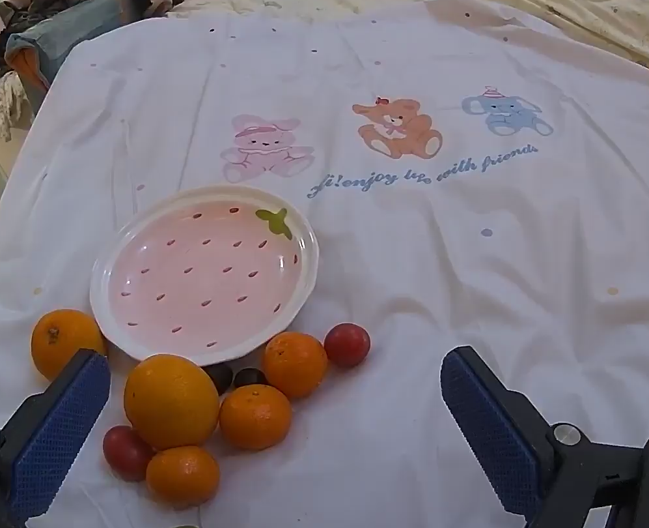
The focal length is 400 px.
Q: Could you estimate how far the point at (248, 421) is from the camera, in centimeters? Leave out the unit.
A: 22.0
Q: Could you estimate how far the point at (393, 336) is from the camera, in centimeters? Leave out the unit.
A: 28.3
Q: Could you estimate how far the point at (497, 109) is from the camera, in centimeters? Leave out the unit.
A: 47.4
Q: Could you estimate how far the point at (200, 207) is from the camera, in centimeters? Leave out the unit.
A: 38.2
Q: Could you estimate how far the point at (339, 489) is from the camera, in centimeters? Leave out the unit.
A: 20.1
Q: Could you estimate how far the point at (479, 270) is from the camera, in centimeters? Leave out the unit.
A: 31.2
